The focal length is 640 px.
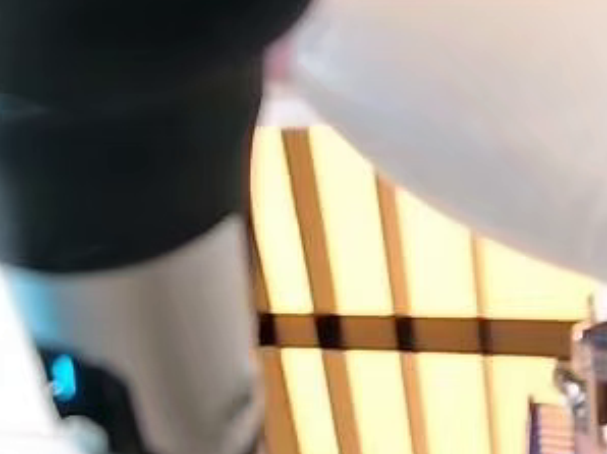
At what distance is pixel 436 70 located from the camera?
100 millimetres

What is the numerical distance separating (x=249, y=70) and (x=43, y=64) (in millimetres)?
19

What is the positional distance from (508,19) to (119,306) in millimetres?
70

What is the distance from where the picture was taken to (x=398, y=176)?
0.113 metres

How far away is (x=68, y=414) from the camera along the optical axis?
83 millimetres

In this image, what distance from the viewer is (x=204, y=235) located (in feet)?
0.240

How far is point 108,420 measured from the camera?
8.3 cm

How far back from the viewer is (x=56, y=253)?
0.223ft

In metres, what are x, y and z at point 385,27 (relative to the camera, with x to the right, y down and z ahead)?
(0.013, -0.032, 0.100)

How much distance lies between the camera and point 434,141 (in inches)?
4.09

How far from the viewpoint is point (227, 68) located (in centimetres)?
6.1

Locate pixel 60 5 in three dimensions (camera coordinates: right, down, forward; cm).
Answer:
(-1.9, -1.8, 5.3)

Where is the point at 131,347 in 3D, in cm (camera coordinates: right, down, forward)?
(-1.9, 1.3, 7.7)

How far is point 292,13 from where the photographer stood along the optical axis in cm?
6.5
